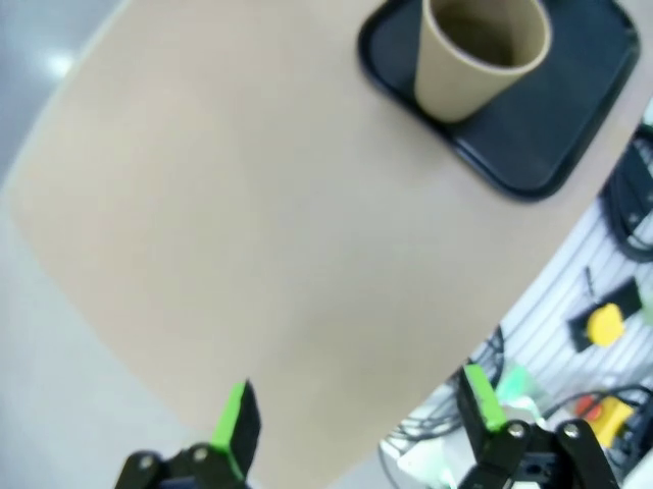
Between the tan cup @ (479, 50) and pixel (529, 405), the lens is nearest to the tan cup @ (479, 50).
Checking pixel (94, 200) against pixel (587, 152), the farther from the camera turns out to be pixel (94, 200).
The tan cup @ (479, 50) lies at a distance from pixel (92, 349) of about 79.4 cm.
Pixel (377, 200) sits 35.9 cm from the camera.
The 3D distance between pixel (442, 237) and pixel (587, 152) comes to 19.6 cm.
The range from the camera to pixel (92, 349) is 62.6 cm.
